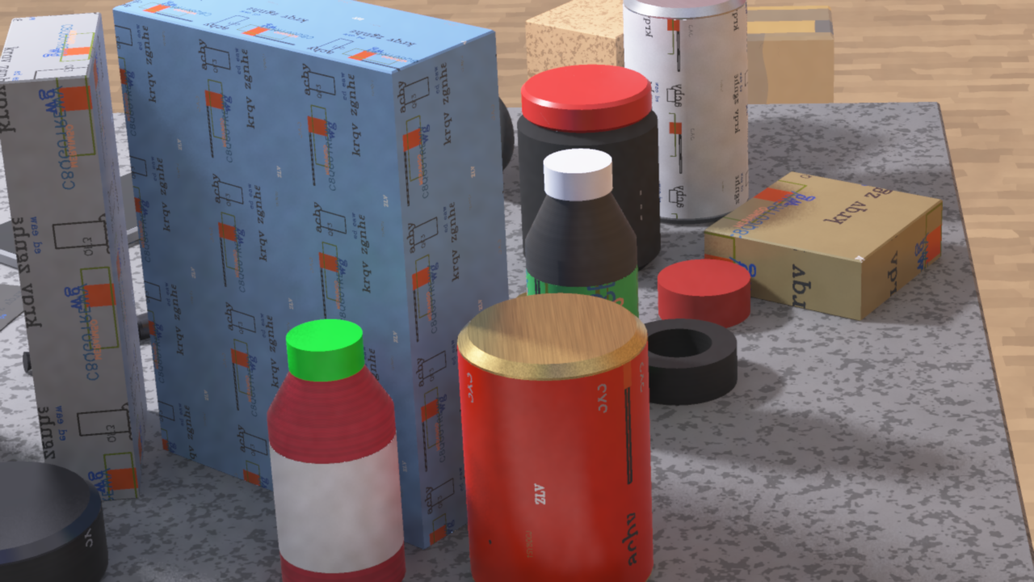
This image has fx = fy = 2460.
(1) Range to point (636, 130)? Reply in plain English.
Solution: About 124 cm.
(2) Range to the bottle at (334, 462)? Reply in plain English.
Solution: About 96 cm.
(3) Range to the box at (829, 243)? Reply in plain English.
Solution: About 122 cm.
(4) Range to the cap at (704, 292)? Reply in plain English.
Solution: About 121 cm.
